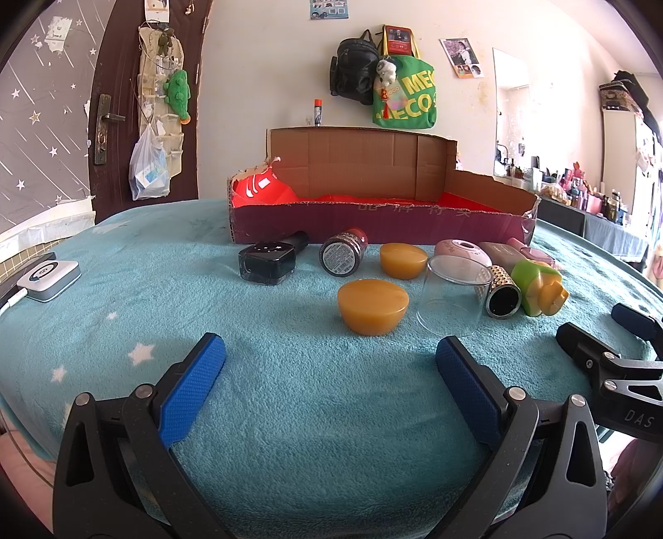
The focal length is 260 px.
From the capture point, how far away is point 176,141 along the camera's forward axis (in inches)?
37.68

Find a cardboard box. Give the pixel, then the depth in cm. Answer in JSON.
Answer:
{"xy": [373, 226], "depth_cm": 23.5}

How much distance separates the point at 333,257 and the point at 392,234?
8.5cm

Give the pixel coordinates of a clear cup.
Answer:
(451,294)

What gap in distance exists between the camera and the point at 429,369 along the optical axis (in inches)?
3.92

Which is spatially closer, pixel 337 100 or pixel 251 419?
pixel 251 419

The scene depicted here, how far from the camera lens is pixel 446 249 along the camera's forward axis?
7.11 inches

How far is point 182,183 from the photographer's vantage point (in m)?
1.14

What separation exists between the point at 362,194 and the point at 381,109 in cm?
80.2

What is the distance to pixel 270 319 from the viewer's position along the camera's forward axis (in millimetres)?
132

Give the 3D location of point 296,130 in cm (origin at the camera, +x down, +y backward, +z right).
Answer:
(-24.5, -41.9, -6.1)

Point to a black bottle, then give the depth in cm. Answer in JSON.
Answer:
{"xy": [269, 263], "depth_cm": 16.4}

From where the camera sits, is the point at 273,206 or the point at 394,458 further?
the point at 273,206

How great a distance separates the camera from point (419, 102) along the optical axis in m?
0.97

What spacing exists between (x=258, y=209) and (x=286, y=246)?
5.6cm

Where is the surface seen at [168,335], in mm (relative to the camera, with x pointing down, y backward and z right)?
(37, -111, -84)

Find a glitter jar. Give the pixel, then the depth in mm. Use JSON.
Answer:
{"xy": [343, 255], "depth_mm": 182}

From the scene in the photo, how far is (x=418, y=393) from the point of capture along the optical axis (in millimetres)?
88

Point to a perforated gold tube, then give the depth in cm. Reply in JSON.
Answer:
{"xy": [502, 290], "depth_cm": 12.9}

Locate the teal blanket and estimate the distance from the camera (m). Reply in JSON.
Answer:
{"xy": [289, 393], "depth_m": 0.088}

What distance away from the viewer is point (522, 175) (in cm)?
115.1

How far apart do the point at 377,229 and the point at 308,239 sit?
6.6 centimetres

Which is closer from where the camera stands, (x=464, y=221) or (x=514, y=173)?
(x=464, y=221)
